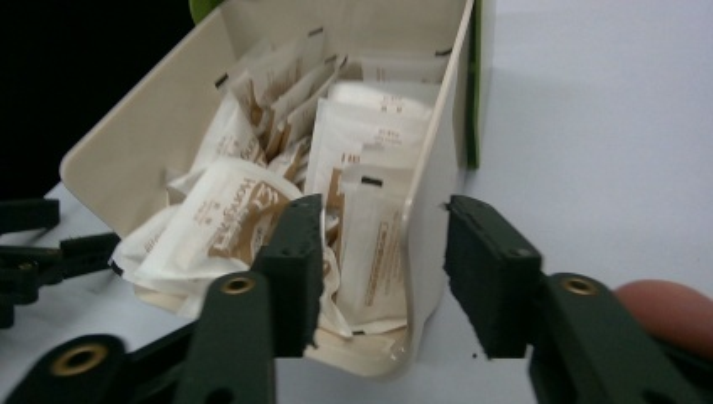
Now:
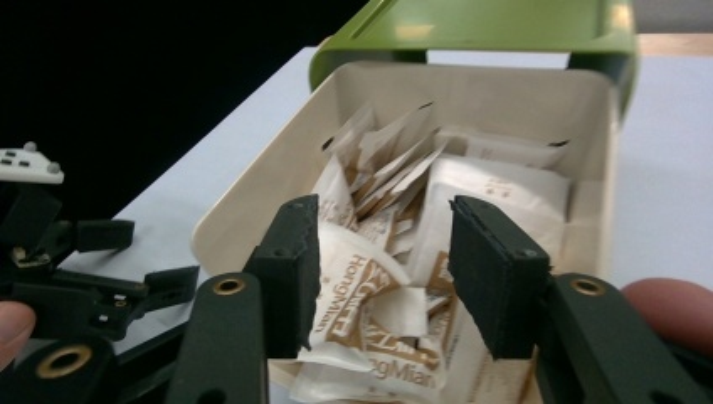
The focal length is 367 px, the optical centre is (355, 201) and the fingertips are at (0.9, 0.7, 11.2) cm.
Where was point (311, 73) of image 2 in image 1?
[193, 7]
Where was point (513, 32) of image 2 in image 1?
out of view
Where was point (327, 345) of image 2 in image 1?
[210, 261]
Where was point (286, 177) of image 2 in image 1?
[176, 115]
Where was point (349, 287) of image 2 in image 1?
[237, 208]
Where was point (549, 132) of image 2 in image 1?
[433, 41]
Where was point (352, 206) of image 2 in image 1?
[257, 143]
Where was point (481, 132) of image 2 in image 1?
[373, 51]
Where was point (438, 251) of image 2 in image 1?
[332, 169]
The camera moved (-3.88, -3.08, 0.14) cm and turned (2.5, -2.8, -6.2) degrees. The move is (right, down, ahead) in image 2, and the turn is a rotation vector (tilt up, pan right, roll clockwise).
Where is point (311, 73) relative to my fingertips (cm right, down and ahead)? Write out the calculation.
Match in image 1: (193, 7)
Lens distortion: small
Without the rotation = (193, 7) rotated by (-2.5, 2.8, 6.2) degrees = (237, 16)
Parallax in x = 237 - 311 = -74 px
Pixels from centre = 237 - 355 = -118 px
Depth = (focal length * move right - pixels from centre * move ahead) / parallax = (367 * (-3.88) - (-118) * 0.14) / (-74) = (-1423.96 - (-16.52)) / (-74) = -1407.44 / (-74) = 19.0 cm
Right of the camera = (x - centre x) * depth / focal length = (311 - 355) * 19.0 / 367 = -2.3 cm
Down from the camera = (y - centre y) * depth / focal length = (73 - 201) * 19.0 / 367 = -6.6 cm
From the fingertips = (right, down, depth) - fingertips = (-2.3, -6.6, 19.0) - (0.9, 0.7, 11.2) = (-3.2, -7.3, 7.8) cm
If I closed now, would that point be between the fingertips? no
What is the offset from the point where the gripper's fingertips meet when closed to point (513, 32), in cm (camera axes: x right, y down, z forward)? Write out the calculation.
Match in image 1: out of view, so can't triangulate
Estimated depth ~ 16.4 cm
Right of the camera = (x - centre x) * depth / focal length = (513 - 355) * 16.4 / 367 = 7.1 cm
Down from the camera = (y - centre y) * depth / focal length = (32 - 201) * 16.4 / 367 = -7.6 cm
From the fingertips = (right, down, depth) - fingertips = (7.1, -7.6, 16.4) - (0.9, 0.7, 11.2) = (6.2, -8.3, 5.2) cm
If I closed now, would that point be between the fingertips? no
